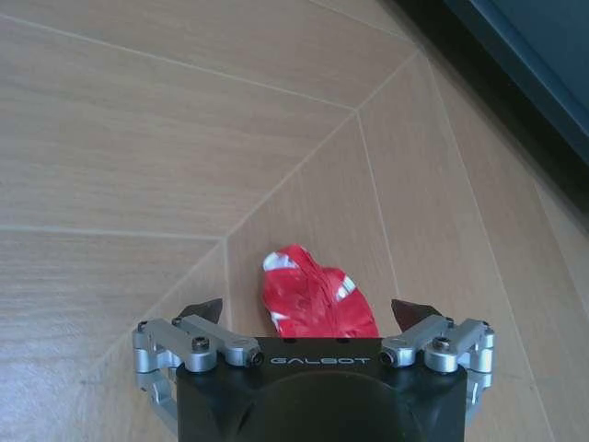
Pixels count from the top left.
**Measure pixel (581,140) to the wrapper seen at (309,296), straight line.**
~0.400 metres

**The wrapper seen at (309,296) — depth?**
~0.220 metres

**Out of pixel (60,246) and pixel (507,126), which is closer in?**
Pixel (60,246)

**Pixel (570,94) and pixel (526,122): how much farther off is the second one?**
~0.112 metres

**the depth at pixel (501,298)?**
~0.354 metres

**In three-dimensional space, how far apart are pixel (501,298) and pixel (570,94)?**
~0.263 metres

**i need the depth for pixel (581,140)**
~0.409 metres

